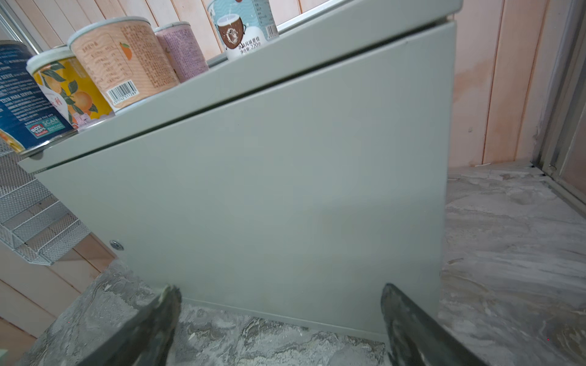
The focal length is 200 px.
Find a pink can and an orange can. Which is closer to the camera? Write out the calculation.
Pink can: at (175, 37), depth ≈ 24.3 cm
Orange can: at (117, 48), depth ≈ 18.1 cm
Comparison: 18.1 < 24.3
Closer to the camera: orange can
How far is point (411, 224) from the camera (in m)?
0.159
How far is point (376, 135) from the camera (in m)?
0.131
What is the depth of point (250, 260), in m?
0.262
